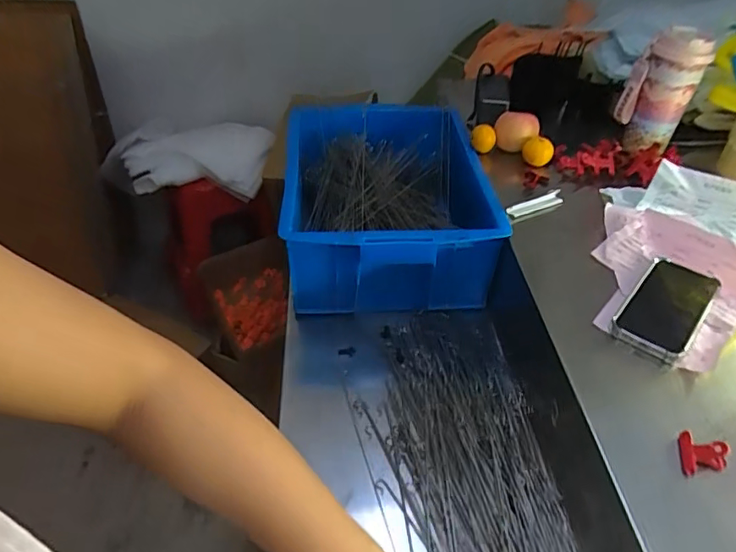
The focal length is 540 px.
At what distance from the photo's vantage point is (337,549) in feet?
1.104

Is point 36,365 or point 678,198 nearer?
point 36,365

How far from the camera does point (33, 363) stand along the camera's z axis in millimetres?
245

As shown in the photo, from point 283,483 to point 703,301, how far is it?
0.512m

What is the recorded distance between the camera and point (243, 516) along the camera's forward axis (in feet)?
1.119

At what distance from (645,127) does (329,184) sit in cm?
53.5

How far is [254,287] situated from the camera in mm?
1732

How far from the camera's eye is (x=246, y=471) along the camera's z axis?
33.7cm

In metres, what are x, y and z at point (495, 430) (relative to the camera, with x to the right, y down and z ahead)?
(0.150, 0.182, 0.625)

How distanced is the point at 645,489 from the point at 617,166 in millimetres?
504

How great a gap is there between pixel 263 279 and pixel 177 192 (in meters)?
0.375

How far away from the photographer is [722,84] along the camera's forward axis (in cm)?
89.7

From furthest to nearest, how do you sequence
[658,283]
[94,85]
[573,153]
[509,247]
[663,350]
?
[94,85] > [573,153] > [509,247] > [658,283] > [663,350]

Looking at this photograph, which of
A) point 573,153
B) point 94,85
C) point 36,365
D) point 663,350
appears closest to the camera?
point 36,365

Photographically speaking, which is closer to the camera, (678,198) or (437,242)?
(437,242)

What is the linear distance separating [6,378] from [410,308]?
1.937ft

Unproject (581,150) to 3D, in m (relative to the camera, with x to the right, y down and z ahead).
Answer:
(0.343, -0.201, 0.850)

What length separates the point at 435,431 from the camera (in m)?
0.636

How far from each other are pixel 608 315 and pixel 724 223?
0.314 metres

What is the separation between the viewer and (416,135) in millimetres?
975

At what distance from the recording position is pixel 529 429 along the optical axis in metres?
0.625

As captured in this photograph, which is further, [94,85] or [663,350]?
[94,85]

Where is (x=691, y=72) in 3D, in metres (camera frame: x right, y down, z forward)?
(0.500, -0.314, 0.815)
